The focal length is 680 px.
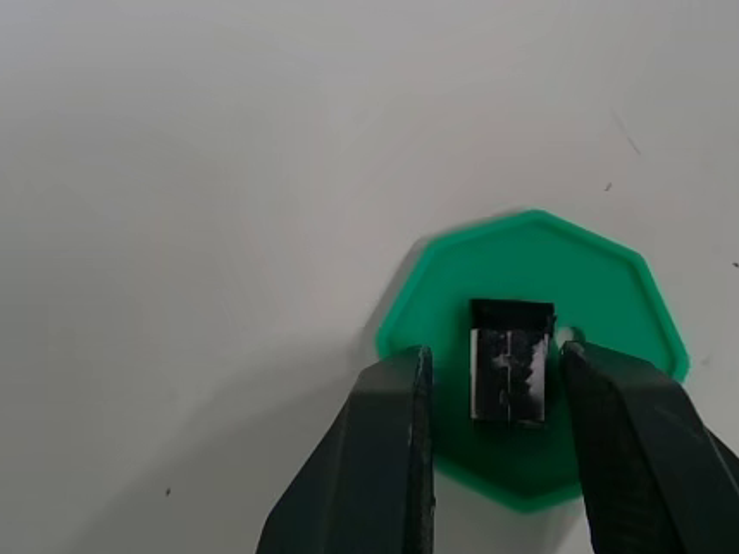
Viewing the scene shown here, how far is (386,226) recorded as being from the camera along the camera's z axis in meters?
0.12

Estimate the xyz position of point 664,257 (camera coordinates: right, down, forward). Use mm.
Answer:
(51, -4, 114)

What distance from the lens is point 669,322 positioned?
10.4 centimetres

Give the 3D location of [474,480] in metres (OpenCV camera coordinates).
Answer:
(0.015, 0.030, 0.097)

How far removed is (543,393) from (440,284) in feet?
0.08

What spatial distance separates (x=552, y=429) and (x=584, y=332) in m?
0.02

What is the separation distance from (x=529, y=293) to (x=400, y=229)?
0.03 m

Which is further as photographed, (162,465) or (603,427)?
(162,465)

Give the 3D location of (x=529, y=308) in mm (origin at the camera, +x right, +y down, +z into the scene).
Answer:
(25, 5, 102)

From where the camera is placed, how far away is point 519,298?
107mm

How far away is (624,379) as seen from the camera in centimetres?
7.7

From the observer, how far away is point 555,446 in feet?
0.32

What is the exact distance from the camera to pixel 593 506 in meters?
0.08

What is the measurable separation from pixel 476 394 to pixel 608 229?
42 mm

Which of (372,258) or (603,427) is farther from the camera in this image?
(372,258)

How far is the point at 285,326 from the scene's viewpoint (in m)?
0.12

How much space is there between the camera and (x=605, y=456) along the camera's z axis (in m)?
0.08

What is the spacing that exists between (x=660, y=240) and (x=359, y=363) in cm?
5.7

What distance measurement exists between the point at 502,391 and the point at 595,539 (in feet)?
0.08

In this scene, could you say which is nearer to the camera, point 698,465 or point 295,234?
point 698,465

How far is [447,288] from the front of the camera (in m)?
0.11
